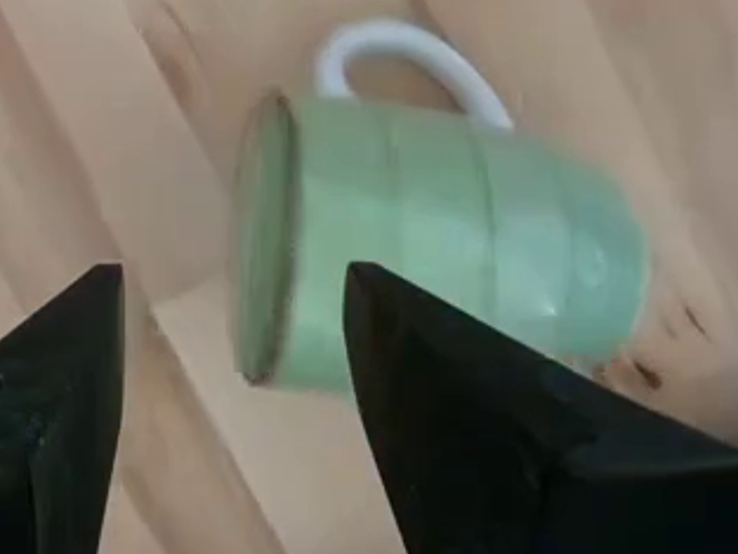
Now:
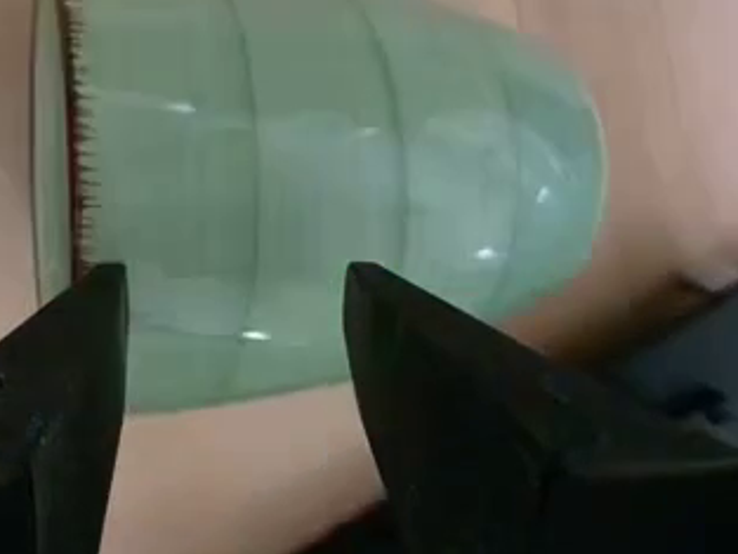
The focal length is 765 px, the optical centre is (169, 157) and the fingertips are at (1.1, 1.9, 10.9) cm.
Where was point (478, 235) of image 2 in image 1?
[542, 298]
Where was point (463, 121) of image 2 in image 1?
[534, 220]
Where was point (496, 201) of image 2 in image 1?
[555, 277]
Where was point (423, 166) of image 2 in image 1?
[505, 246]
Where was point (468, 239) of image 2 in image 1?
[534, 299]
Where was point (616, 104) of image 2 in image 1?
out of view
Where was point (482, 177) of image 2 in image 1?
[546, 259]
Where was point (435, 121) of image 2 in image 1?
[515, 218]
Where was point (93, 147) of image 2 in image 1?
[306, 205]
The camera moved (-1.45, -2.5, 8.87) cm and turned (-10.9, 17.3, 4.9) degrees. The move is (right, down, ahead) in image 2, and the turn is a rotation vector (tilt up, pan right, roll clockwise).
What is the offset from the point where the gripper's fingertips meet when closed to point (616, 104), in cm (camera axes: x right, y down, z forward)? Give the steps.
Same point in image 1: out of view, so can't triangulate
Estimated depth ≈ 23.1 cm
Right of the camera ≈ 13.7 cm
Down from the camera ≈ -1.6 cm
From the fingertips = (right, down, depth) - fingertips = (13.7, -1.6, 23.1) - (1.1, 1.9, 10.9) = (12.6, -3.5, 12.2) cm
Would the fingertips close on that exact spot? no
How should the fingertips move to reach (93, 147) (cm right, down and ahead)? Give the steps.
Same point in image 1: (306, 205)
Lens distortion: small
Without the rotation = (306, 205) rotated by (10.9, -17.3, -4.9) degrees = (70, 56)
Shift in y = 56 - 147 = -91 px
Pixels from centre = 56 - 157 = -101 px
Depth = (focal length · move down - pixels from centre · move ahead) / shift = (765 · (-2.5) - (-101) · 8.87) / (-91) = (-1912.5 - (-895.87)) / (-91) = -1016.63 / (-91) = 11.2 cm
Right of the camera = (x - centre x) · depth / focal length = (93 - 169) · 11.2 / 765 = -1.1 cm
Down from the camera = (y - centre y) · depth / focal length = (147 - 157) · 11.2 / 765 = -0.1 cm
From the fingertips = (right, down, depth) - fingertips = (-1.1, -0.1, 11.2) - (1.1, 1.9, 10.9) = (-2.2, -2.0, 0.3) cm
Would the fingertips close on that exact spot? maybe
